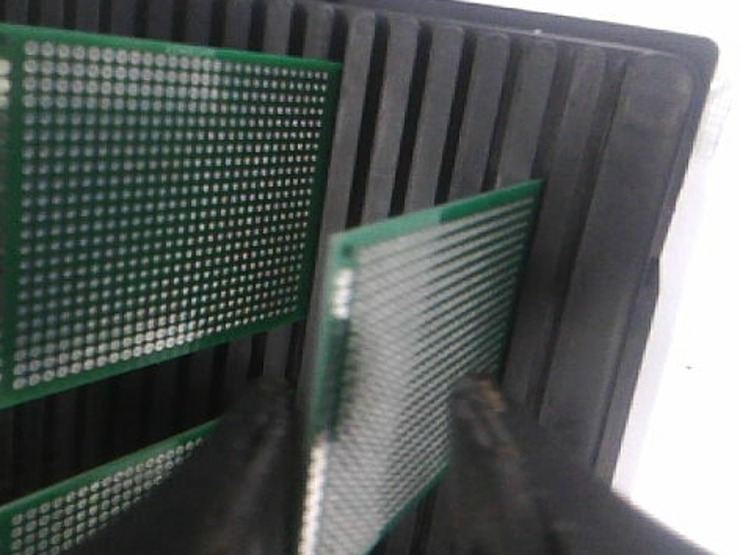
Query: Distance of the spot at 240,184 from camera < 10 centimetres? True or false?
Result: false
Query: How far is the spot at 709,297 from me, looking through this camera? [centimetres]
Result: around 18.5 centimetres
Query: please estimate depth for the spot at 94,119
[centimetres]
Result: around 12.3 centimetres
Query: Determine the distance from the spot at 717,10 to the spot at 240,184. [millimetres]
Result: around 115 millimetres
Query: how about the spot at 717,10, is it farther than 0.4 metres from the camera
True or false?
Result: false
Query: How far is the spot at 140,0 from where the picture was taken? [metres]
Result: around 0.175 metres
